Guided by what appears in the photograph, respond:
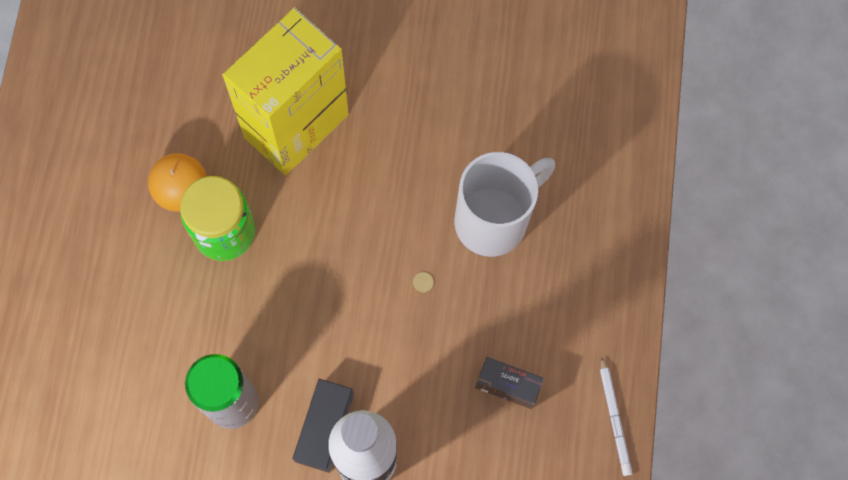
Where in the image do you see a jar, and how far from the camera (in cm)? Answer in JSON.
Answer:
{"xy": [217, 218], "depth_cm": 119.7}

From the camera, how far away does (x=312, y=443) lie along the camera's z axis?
1197 mm

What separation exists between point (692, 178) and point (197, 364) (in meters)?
1.11

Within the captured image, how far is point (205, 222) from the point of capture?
119.5 cm

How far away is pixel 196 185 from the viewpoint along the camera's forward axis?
1205mm

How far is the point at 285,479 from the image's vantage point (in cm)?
122.7

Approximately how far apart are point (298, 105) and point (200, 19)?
242 millimetres

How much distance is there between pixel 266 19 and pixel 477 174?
30.9 centimetres

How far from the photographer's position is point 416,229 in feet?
4.26

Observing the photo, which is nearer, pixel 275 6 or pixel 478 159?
pixel 478 159

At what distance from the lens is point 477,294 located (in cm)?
128.2

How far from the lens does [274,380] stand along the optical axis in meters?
1.25

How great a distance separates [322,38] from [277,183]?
201 mm

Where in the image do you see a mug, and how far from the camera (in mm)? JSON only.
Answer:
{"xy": [497, 201], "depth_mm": 1305}

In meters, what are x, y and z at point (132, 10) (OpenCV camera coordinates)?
(-0.320, -0.252, 1.361)

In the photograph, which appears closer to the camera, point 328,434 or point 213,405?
point 213,405

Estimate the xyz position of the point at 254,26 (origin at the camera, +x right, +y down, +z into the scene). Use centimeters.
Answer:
(-18.6, -23.4, 135.8)

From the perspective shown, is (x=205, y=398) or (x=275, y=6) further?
(x=275, y=6)

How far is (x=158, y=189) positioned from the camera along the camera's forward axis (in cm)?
125.5
